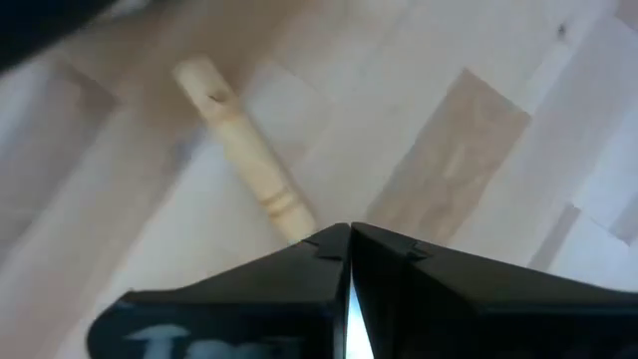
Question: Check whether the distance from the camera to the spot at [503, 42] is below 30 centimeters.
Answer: Yes

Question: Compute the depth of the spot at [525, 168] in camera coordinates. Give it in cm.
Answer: Roughly 17.5 centimeters

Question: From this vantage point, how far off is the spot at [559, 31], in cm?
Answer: Roughly 17.6 centimeters

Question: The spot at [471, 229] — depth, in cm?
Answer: Roughly 17.2 centimeters

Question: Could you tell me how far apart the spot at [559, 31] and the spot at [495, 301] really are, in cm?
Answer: Roughly 20.1 centimeters

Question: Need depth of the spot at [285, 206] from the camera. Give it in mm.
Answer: Roughly 163 millimeters

